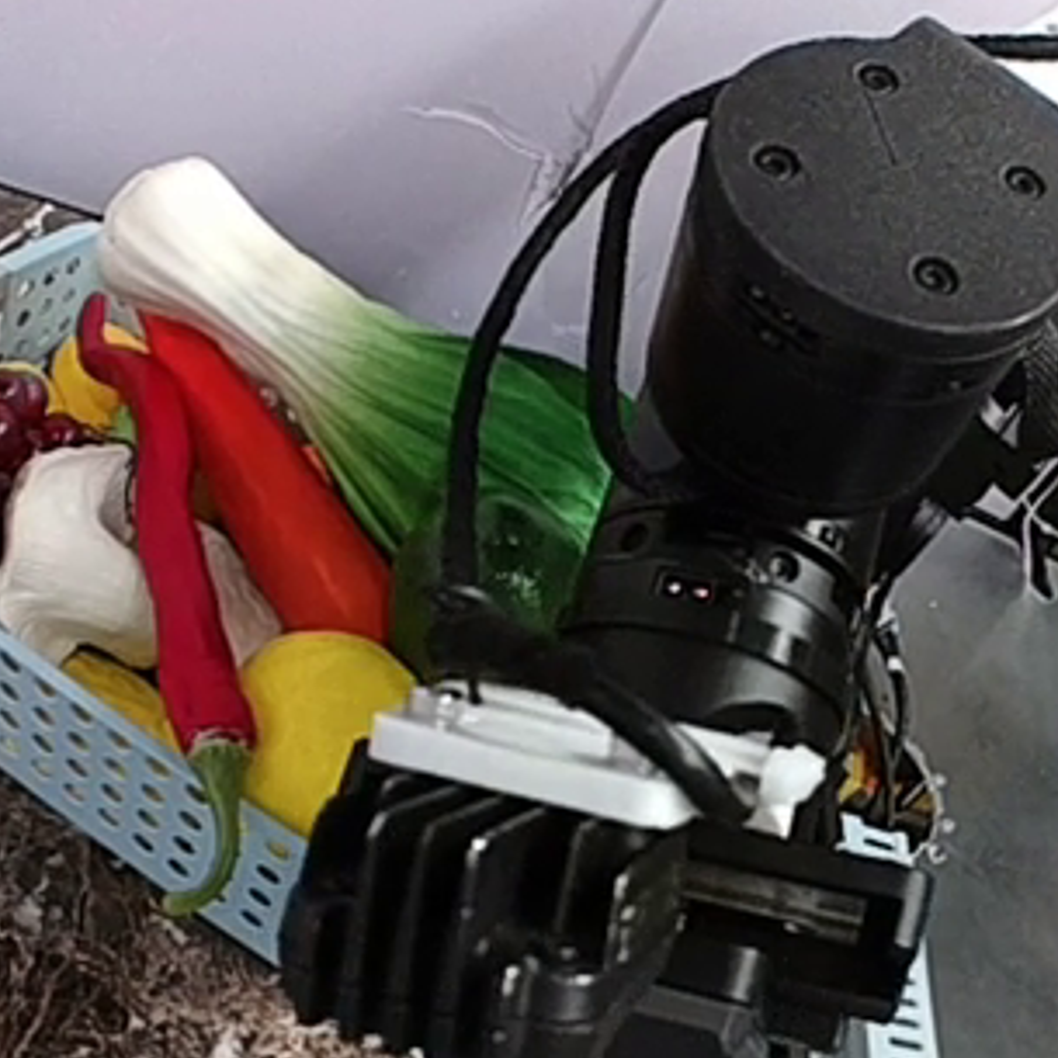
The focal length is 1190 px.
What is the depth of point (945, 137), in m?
0.159
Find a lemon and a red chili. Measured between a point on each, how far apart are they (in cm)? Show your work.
Lemon: at (313, 688), depth ≈ 34.2 cm
Red chili: at (199, 681), depth ≈ 32.5 cm
Difference in the image plane ≈ 3.0 cm
Depth difference = 34.2 - 32.5 = 1.7 cm
Total distance = √(difference in the image plane² + depth difference²) = √(3.0² + 1.7²) = 3.4 cm
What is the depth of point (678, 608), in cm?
20.9
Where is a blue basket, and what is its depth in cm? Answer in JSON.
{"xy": [5, 698], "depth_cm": 34.5}
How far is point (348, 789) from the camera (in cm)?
12.3
